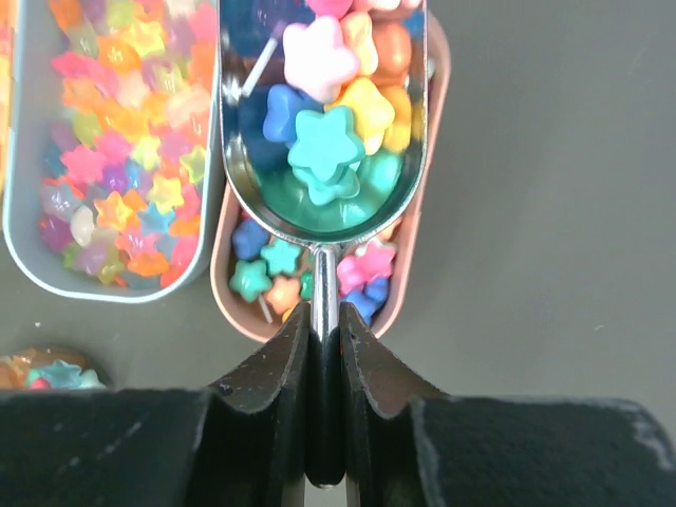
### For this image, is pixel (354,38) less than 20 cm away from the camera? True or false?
true

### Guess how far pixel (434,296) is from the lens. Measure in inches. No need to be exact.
10 in

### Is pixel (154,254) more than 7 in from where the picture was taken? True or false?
true

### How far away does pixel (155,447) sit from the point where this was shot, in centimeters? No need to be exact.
3 cm

